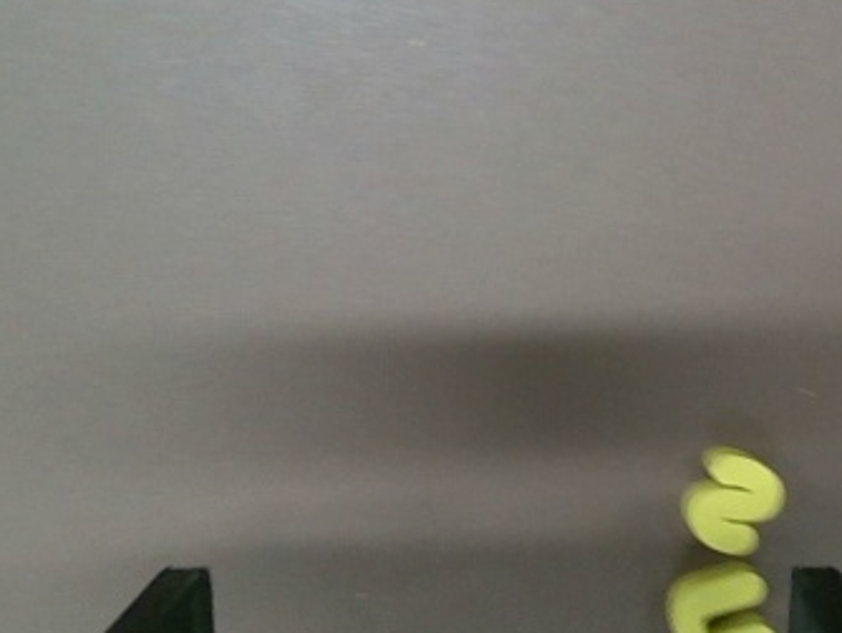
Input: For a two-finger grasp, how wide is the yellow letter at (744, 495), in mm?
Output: 20
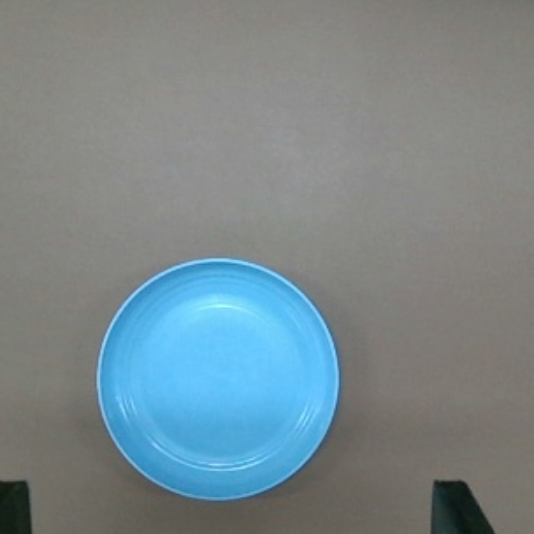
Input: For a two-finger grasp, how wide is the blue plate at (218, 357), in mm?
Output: 197
